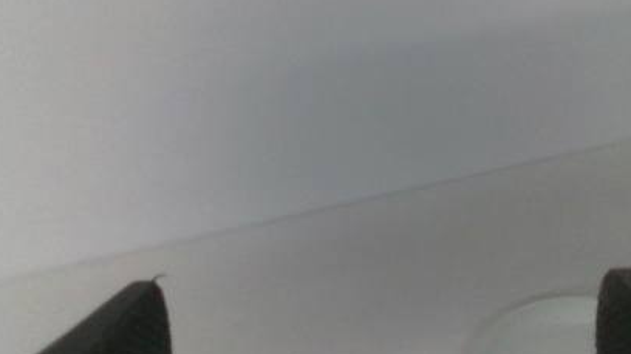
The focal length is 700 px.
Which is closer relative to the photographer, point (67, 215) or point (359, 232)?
point (67, 215)

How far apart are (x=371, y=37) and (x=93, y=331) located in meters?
0.55

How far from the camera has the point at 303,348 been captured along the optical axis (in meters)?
0.59

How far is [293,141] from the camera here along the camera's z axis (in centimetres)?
66.8

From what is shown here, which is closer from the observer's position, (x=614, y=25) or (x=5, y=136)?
(x=5, y=136)

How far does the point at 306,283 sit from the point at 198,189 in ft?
0.45

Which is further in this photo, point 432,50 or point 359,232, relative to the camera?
point 359,232

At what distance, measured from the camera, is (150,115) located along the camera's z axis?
2.007ft

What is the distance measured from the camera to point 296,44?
609 millimetres

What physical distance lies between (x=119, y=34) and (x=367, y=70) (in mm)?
218

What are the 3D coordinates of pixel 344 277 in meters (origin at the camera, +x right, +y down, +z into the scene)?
(0.026, 0.092, 0.648)

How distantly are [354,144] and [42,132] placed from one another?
0.28 m

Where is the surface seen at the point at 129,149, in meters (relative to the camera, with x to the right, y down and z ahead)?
(-0.163, -0.025, 0.626)

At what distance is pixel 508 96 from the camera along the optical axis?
2.322 feet

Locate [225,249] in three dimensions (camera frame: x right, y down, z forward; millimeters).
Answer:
(-87, 70, 687)

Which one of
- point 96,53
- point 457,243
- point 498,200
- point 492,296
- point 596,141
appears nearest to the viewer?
point 96,53

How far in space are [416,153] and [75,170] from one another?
0.33m

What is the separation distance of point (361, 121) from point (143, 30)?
0.22 metres

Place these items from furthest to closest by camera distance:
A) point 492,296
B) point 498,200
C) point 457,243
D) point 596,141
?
point 596,141 → point 498,200 → point 457,243 → point 492,296

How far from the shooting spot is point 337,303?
62.4cm

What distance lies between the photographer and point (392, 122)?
68.8 centimetres

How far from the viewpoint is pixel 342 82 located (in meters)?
0.65

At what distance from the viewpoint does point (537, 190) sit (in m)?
0.73
